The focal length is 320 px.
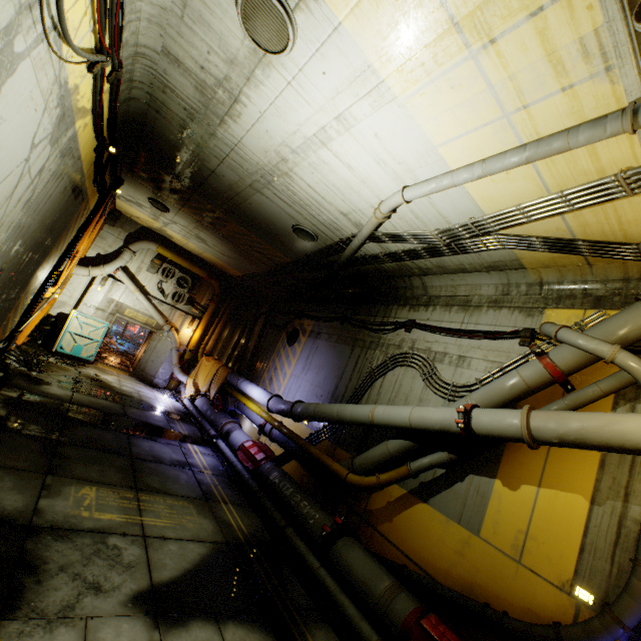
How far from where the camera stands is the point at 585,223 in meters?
5.04

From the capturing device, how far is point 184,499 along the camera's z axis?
6688 mm

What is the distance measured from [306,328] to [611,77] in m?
10.9

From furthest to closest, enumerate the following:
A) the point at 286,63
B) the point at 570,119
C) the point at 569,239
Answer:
1. the point at 569,239
2. the point at 286,63
3. the point at 570,119

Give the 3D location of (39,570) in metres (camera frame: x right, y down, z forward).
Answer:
(-3.24, 2.88, 3.69)

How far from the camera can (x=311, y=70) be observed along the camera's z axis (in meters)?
4.54

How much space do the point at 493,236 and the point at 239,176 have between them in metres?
6.00

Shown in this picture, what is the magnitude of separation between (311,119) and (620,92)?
398 cm

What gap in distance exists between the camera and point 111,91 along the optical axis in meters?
5.62

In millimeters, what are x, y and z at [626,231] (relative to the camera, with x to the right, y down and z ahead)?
(4650, -1347, 4871)

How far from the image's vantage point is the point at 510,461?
5746 mm

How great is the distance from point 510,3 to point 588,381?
5.43 meters

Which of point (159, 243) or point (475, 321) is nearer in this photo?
point (475, 321)

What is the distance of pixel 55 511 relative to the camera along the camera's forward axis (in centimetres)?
472

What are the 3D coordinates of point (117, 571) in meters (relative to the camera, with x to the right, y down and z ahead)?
(-2.63, 3.25, 4.15)

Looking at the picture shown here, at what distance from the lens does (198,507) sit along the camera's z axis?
6.62 meters

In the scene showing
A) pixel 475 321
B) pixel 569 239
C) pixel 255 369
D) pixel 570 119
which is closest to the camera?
pixel 570 119

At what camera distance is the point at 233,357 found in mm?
17625

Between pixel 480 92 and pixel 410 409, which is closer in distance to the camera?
pixel 480 92

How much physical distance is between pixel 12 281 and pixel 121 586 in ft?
20.6

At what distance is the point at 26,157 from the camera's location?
4.16 meters

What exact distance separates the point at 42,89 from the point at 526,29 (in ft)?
17.0

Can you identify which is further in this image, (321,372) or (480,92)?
(321,372)
